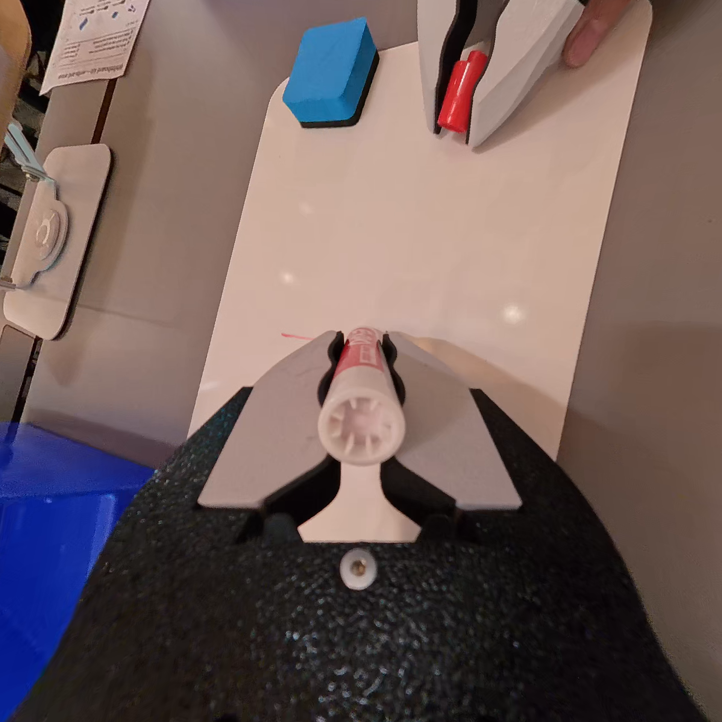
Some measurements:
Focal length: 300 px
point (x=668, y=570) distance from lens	0.116 m.
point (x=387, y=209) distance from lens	0.183 m.
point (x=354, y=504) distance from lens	0.170 m.
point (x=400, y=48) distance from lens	0.192 m.
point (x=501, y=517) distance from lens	0.060 m.
